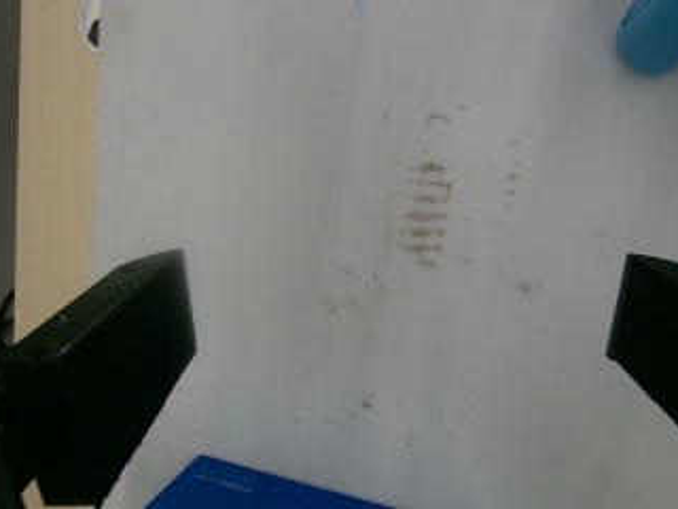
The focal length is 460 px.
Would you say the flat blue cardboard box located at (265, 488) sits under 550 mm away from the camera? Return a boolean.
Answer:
true
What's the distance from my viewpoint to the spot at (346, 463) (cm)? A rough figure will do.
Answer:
approx. 36 cm
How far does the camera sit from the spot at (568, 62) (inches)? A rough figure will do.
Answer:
approx. 11 in
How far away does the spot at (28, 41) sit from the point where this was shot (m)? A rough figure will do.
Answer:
approx. 0.40 m
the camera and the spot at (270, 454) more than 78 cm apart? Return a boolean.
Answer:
false
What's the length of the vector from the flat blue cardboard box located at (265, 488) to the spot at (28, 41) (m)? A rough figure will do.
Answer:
approx. 0.42 m
